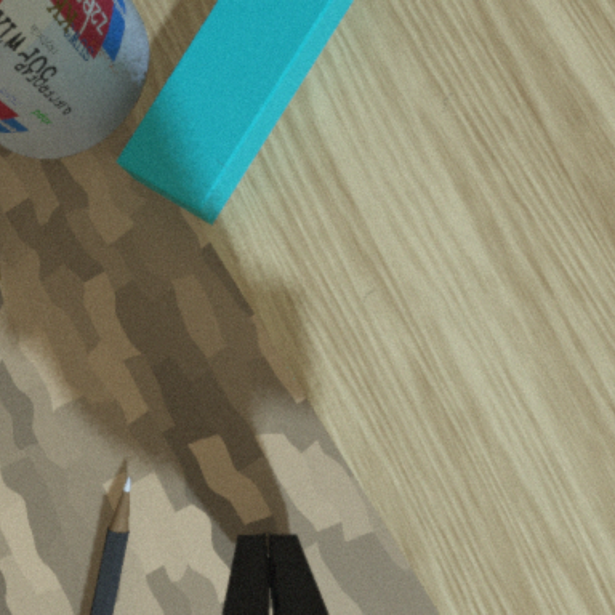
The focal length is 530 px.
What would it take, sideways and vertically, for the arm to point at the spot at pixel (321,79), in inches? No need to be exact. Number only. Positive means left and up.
[-1, 5]

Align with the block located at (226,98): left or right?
left

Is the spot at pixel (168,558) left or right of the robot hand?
left

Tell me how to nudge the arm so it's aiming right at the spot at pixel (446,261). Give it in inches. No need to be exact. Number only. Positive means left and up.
[-2, 3]

